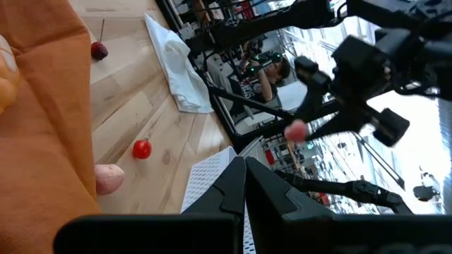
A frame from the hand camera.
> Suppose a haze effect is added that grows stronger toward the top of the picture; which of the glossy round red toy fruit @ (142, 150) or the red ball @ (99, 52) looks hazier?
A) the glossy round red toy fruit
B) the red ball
B
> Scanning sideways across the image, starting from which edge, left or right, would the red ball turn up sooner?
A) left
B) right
A
